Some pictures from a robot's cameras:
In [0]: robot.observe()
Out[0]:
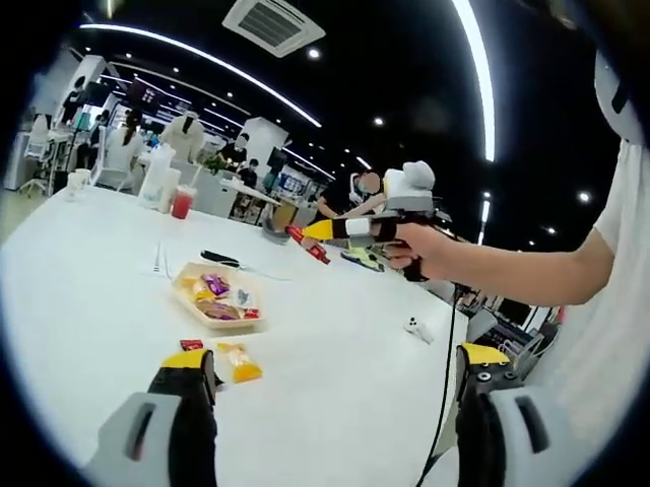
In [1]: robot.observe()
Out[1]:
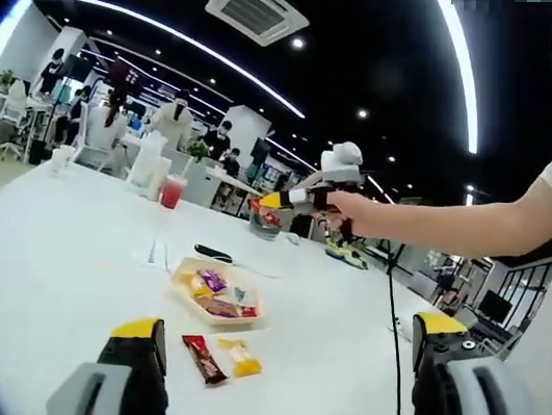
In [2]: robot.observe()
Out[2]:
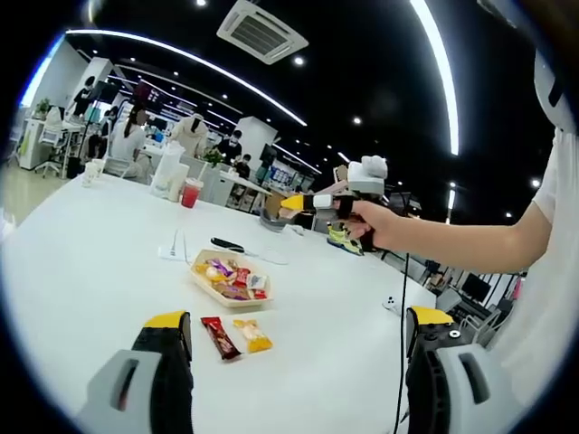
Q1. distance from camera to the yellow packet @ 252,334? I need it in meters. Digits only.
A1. 0.290

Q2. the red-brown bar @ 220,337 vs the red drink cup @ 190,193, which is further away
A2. red drink cup

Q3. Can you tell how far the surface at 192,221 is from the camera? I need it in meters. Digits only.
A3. 0.658

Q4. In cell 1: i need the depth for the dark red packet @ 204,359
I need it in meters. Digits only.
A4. 0.244

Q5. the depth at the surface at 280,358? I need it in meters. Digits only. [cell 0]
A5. 0.339

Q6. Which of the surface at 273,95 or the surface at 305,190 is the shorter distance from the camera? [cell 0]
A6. surface at 273,95

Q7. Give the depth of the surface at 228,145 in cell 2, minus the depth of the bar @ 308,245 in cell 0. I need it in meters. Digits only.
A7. 3.382

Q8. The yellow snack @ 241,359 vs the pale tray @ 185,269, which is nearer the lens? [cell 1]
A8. yellow snack

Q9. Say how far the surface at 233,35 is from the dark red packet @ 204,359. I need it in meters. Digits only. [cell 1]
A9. 3.873

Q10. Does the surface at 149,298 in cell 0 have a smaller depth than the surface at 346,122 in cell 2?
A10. Yep.

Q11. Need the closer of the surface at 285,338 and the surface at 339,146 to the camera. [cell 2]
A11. surface at 285,338

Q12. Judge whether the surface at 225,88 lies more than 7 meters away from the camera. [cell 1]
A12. Nope.

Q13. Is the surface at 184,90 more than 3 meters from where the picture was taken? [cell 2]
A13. Yep.

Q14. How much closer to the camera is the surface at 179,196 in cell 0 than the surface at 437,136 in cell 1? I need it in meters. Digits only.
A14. 2.154

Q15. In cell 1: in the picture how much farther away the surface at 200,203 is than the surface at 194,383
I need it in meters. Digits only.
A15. 2.685

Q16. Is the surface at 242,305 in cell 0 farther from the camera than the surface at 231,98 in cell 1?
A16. Nope.

